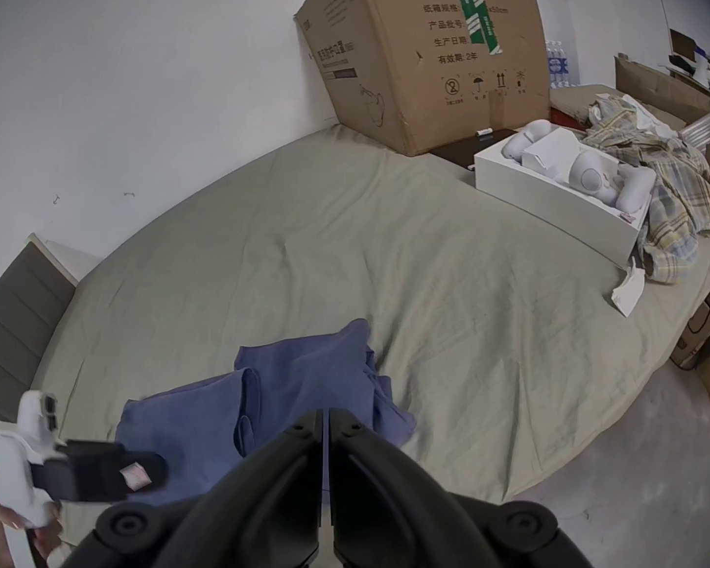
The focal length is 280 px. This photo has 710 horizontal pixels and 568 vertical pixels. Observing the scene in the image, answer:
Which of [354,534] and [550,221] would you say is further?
[550,221]

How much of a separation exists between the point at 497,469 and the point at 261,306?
1.153 ft

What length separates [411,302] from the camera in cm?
32.2

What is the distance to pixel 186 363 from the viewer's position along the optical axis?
1.131 feet

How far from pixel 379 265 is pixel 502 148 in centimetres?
31.1

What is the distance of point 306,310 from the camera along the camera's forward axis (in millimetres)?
356

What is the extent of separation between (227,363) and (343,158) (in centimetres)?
59.1

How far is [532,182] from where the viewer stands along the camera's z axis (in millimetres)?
342

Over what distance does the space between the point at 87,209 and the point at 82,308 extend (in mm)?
495

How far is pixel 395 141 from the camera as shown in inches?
25.22

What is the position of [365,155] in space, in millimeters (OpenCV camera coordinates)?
(33, -329, 671)

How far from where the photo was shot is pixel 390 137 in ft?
2.174

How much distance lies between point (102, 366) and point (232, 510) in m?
0.623

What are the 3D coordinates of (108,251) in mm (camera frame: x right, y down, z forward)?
(-1158, -175, 961)

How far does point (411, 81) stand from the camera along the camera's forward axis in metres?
0.493

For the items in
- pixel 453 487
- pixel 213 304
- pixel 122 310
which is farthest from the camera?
pixel 122 310

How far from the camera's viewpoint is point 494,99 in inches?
21.90

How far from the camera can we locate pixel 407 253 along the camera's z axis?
37.8 cm

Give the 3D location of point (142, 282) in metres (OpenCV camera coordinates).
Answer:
(-0.552, -0.010, 0.583)

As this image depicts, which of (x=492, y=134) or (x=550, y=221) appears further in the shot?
(x=492, y=134)

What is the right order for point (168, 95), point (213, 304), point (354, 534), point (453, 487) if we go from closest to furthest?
point (354, 534), point (453, 487), point (213, 304), point (168, 95)

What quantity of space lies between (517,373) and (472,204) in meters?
0.287

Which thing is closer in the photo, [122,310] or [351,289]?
[351,289]
